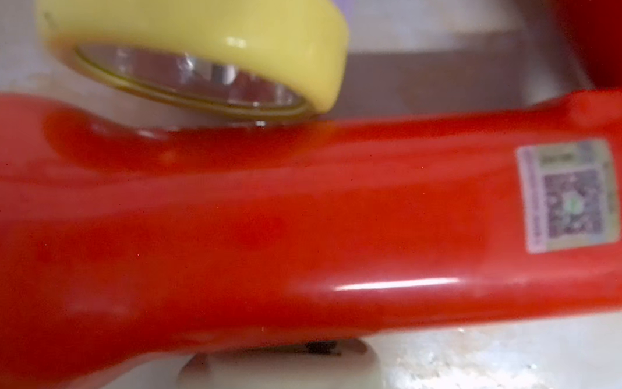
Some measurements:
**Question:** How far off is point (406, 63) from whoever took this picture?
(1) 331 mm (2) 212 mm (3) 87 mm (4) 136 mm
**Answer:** (3) 87 mm

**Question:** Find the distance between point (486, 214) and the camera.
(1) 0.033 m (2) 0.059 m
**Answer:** (2) 0.059 m

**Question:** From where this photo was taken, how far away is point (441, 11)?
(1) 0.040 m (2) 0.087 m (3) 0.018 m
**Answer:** (2) 0.087 m

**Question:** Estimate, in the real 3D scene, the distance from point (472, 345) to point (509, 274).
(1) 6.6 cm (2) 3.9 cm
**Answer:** (2) 3.9 cm

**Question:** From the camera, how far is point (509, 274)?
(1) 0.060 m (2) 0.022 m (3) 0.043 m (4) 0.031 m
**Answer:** (1) 0.060 m

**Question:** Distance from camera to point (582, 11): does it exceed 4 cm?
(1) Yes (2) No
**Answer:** (1) Yes

